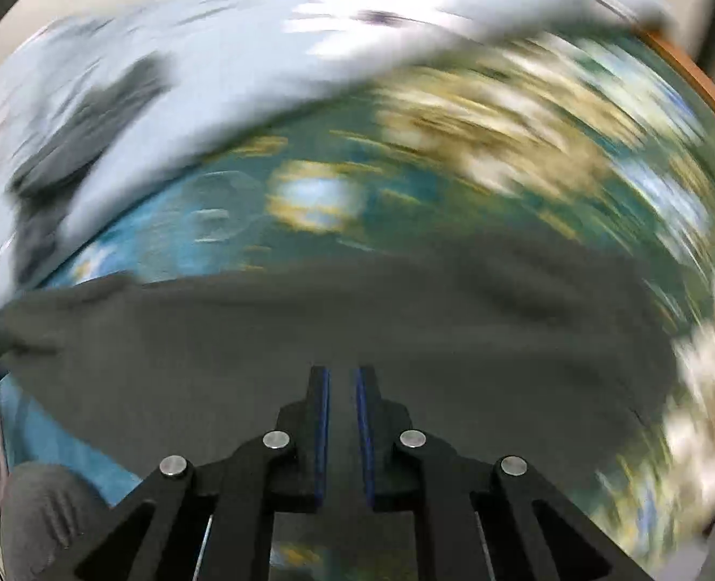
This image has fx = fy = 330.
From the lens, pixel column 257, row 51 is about 30 cm away.
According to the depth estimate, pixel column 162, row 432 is 21 cm from the camera.
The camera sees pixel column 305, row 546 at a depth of 18 cm.
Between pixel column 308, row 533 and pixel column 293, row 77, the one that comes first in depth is pixel column 308, row 533.
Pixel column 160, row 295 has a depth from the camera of 25 cm.
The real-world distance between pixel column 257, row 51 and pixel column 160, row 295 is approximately 29 cm.
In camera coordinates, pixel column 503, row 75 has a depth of 28 cm.
